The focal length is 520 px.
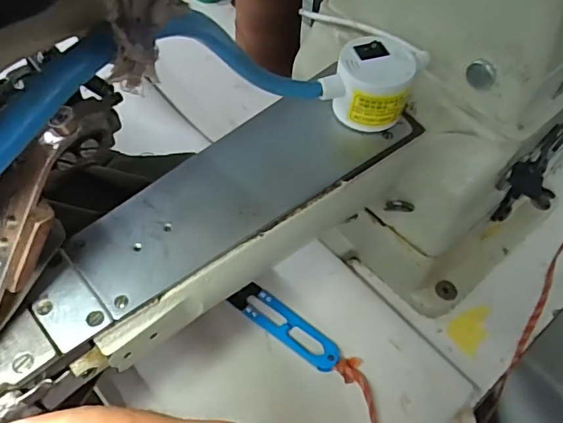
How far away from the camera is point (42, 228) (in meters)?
0.154

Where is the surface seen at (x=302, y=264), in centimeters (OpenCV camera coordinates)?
(1.5, 3.7, 35.9)

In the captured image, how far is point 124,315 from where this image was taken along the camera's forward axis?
0.662ft

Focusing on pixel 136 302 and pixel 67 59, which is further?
pixel 136 302

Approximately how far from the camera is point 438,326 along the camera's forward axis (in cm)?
36.7

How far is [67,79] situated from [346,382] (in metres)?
0.258

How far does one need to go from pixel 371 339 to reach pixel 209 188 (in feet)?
0.542

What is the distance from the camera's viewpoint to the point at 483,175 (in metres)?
0.272

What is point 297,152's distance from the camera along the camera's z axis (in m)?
0.249

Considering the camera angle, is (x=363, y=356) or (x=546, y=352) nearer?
(x=363, y=356)

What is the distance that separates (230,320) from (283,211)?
0.450 feet

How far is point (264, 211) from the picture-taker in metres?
0.229

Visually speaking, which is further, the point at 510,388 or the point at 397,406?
the point at 510,388

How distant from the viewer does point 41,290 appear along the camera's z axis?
20.2 cm

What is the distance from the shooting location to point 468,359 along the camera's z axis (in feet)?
1.170

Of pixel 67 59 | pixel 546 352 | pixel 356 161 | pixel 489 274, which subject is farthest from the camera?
pixel 546 352

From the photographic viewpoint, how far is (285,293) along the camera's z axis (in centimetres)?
35.3

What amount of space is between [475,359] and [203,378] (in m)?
0.186

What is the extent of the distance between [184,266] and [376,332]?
0.170m

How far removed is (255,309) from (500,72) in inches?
7.99

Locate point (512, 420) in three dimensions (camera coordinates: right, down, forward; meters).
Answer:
(0.279, 0.252, 0.625)

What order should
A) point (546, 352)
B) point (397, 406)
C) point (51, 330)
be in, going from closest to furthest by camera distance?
1. point (51, 330)
2. point (397, 406)
3. point (546, 352)

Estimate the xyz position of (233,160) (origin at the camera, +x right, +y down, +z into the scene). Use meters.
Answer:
(-0.022, -0.024, 0.242)
